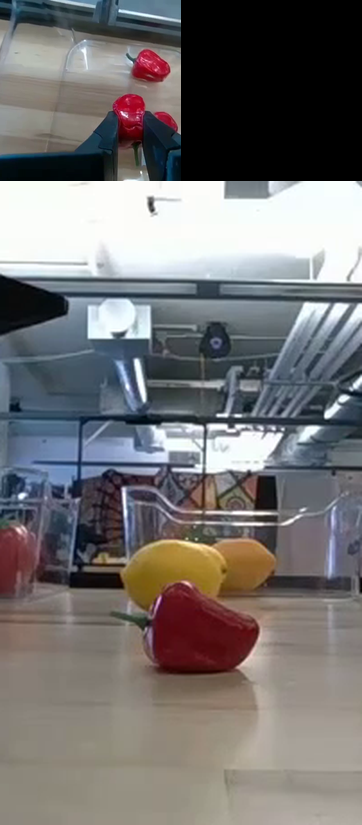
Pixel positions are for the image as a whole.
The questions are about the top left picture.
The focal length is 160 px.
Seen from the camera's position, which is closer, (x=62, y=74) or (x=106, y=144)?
(x=106, y=144)

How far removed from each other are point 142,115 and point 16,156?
75mm

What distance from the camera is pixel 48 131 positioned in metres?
0.165

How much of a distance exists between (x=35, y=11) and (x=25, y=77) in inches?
2.96

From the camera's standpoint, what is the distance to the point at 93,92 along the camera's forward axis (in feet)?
0.573

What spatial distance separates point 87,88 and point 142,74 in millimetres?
59

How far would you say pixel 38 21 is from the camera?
20.0cm

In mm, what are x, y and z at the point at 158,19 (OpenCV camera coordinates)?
(78, -82, 177)

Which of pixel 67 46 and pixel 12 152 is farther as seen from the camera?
pixel 67 46

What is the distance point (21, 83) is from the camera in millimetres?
183

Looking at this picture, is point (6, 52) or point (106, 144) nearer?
point (106, 144)

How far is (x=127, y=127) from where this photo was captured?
0.301 ft

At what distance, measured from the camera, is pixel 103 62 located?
0.185 metres

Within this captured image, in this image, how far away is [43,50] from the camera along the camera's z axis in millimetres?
194

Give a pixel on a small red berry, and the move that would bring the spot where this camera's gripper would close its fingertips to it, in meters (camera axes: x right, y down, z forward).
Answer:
[128,106], offset (-0.004, -0.009, -0.006)

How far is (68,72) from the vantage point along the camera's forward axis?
0.184 meters

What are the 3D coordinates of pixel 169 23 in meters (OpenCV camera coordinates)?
(0.090, -0.077, 0.174)

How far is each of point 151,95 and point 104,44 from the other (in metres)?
0.080
